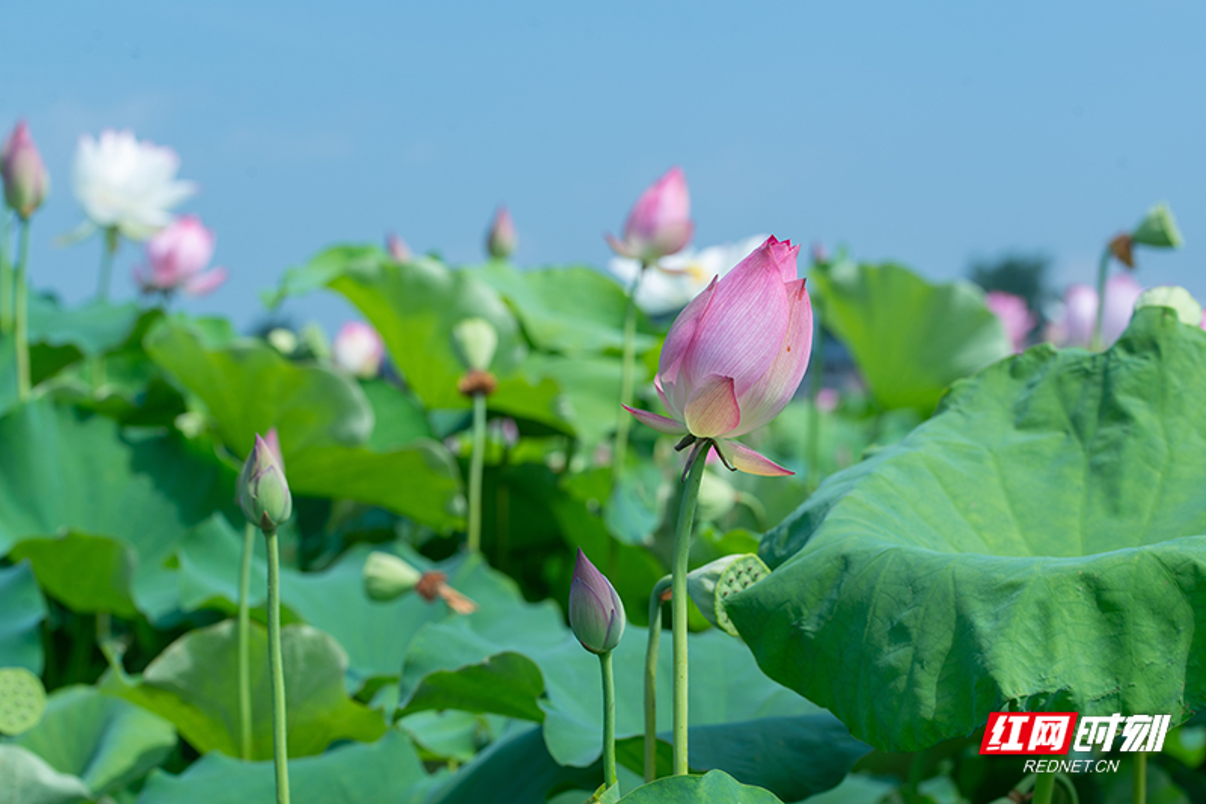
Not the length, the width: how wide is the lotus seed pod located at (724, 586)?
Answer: roughly 49 mm
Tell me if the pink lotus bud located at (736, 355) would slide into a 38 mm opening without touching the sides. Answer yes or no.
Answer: no
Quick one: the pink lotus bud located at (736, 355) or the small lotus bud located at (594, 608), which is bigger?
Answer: the pink lotus bud
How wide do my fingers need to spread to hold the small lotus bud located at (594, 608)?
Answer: roughly 31 mm
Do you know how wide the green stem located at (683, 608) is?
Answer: roughly 9 mm
